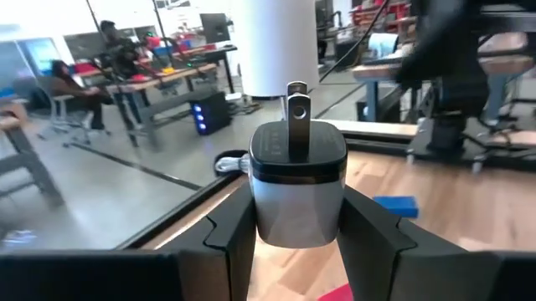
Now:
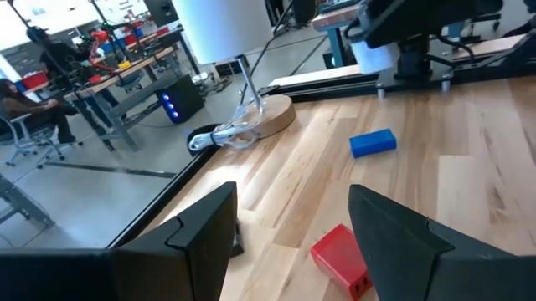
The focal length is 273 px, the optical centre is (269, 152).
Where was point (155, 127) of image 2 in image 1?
[180, 133]
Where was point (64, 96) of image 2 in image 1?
[106, 86]
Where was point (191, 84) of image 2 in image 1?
[223, 101]
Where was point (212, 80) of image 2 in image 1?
[244, 102]
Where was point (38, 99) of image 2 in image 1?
[83, 84]
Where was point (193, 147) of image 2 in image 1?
[220, 168]
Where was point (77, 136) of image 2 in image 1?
[107, 125]
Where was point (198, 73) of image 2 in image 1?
[232, 92]
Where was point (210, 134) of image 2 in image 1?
[238, 159]
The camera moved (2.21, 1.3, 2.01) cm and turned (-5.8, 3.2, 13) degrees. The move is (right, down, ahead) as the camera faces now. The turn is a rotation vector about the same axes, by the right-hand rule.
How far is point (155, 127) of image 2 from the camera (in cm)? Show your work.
In image 1: (180, 133)
Lens distortion: small
Without the rotation = (180, 133) rotated by (5.8, -3.2, -13) degrees = (157, 127)
Parallax in x = 157 - 155 = 2 px, too small to triangulate
Depth ≈ 388.7 cm
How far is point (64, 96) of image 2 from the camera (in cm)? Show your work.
In image 1: (106, 86)
Lens distortion: small
Without the rotation = (106, 86) rotated by (5.8, -3.2, -13) degrees = (66, 96)
Parallax in x = 66 - 64 = 2 px, too small to triangulate
Depth ≈ 331.7 cm
